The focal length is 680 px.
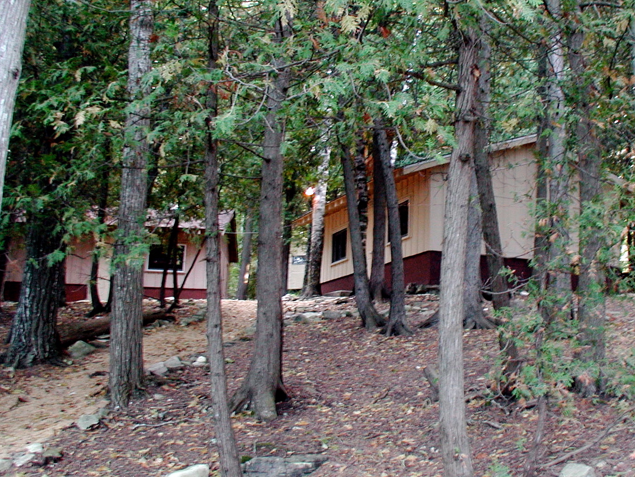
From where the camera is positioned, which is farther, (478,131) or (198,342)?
(198,342)

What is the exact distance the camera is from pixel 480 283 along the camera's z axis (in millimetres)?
12886

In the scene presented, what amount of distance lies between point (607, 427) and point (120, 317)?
624 centimetres

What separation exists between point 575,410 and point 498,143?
688 centimetres

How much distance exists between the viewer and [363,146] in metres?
14.2

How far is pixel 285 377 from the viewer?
33.6 feet

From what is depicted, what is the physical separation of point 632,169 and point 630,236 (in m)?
1.08

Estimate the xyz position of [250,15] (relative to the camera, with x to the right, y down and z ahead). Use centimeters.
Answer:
(-81, -269, 829)

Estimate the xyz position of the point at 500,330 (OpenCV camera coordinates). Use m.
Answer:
(1.67, 0.84, 6.18)

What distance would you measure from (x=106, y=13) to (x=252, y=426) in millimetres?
5589

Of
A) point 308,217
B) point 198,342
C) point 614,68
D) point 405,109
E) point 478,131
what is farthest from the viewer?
point 308,217

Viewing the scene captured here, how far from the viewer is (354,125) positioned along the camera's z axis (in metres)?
7.10

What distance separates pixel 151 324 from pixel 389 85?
9516 mm

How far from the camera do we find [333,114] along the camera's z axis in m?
7.20

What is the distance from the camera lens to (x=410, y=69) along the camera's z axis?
622 cm

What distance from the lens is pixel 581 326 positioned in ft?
19.6

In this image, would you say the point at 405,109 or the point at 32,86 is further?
the point at 32,86

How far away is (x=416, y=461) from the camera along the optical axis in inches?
279

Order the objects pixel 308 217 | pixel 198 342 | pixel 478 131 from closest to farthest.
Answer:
pixel 478 131, pixel 198 342, pixel 308 217

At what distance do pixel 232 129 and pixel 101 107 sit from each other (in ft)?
5.66

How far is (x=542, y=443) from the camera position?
5.94 meters

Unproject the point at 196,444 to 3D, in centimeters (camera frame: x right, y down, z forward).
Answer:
(-142, 243, 808)

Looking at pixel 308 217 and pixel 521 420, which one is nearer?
pixel 521 420
